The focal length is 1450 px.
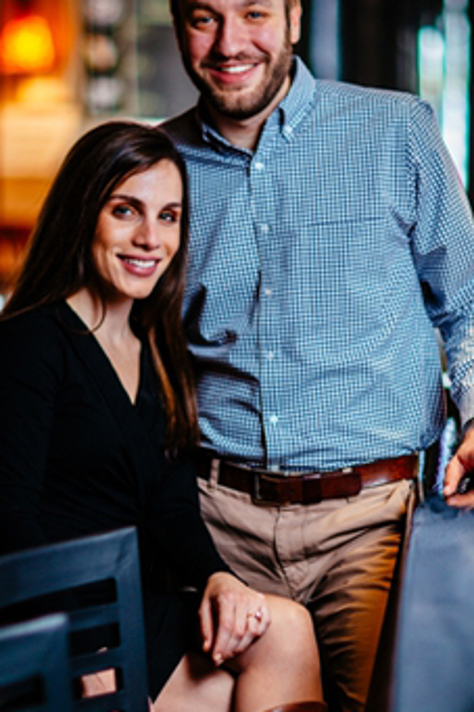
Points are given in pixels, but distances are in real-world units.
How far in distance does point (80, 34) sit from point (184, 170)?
7.86 m

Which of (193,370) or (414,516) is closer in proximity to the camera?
(414,516)

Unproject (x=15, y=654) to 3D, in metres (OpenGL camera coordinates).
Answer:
(-0.21, -0.29, -1.40)

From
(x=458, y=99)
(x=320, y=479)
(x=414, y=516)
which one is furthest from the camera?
(x=458, y=99)

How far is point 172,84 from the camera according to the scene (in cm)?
1049

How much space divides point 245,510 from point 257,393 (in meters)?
0.21

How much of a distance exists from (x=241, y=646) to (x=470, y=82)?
762 centimetres

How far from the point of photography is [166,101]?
10512 mm

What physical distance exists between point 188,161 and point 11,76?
24.2 ft

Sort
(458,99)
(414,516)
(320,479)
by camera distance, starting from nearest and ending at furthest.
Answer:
(414,516) → (320,479) → (458,99)

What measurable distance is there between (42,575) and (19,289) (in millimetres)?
730

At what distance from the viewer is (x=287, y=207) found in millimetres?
2533

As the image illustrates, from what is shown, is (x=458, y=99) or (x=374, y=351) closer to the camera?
(x=374, y=351)

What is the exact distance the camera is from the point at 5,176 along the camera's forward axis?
9872 mm

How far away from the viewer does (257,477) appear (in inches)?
98.2

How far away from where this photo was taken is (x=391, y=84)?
9287 mm

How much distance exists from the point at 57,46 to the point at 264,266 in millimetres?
7381

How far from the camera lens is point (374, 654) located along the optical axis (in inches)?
93.4

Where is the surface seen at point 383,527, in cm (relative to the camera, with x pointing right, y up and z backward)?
(25, -29, -248)

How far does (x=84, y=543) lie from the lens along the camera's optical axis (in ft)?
5.84

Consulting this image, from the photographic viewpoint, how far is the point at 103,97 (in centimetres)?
1018

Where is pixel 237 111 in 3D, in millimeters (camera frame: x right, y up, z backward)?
(0, 414, -2478)

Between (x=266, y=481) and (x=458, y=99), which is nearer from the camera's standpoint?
(x=266, y=481)
